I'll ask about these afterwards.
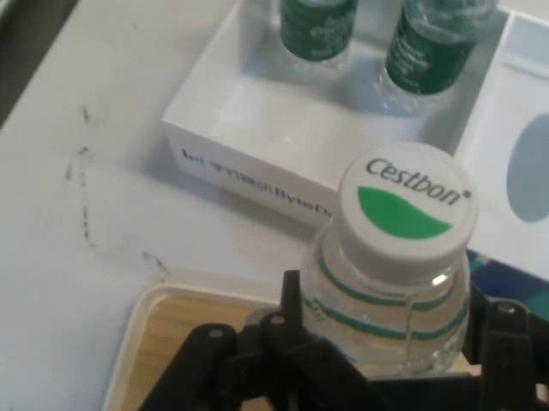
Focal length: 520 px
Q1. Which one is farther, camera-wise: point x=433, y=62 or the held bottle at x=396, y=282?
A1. point x=433, y=62

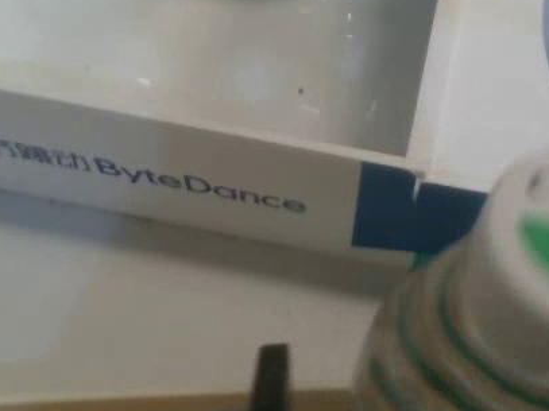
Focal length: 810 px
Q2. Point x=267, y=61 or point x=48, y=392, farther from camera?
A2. point x=267, y=61

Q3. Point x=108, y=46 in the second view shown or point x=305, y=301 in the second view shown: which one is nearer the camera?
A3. point x=305, y=301 in the second view shown

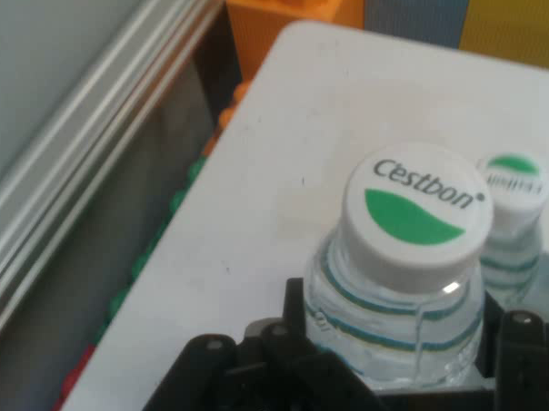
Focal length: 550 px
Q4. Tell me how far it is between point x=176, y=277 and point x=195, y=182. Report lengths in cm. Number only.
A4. 9.3

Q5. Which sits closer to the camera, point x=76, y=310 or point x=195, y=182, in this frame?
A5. point x=195, y=182

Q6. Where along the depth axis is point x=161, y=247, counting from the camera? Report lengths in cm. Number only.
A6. 45.3

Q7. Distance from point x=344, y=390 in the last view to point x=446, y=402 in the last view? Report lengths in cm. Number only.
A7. 2.2

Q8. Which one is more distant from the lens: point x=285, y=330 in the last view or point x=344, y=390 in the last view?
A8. point x=285, y=330 in the last view

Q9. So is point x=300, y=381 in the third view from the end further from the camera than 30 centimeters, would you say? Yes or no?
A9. No.

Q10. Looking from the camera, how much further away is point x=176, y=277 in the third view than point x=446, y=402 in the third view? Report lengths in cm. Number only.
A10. 32.8

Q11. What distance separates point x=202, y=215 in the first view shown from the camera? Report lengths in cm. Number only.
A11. 41.0

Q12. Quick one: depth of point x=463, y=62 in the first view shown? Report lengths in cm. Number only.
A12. 39.1

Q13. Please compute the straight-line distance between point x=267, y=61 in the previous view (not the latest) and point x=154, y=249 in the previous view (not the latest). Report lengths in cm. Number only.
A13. 9.7

